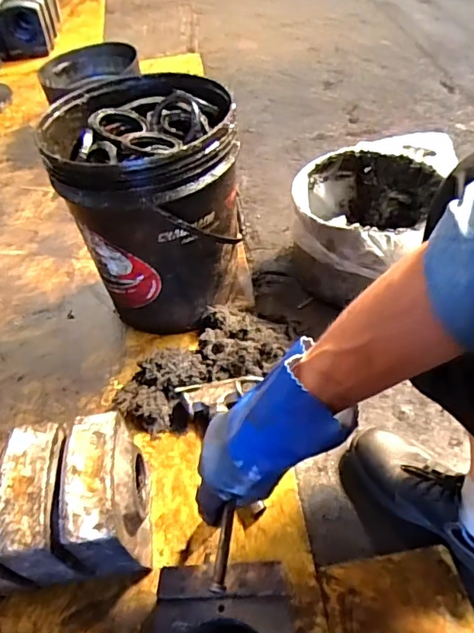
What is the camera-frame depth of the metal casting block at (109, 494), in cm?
64.8
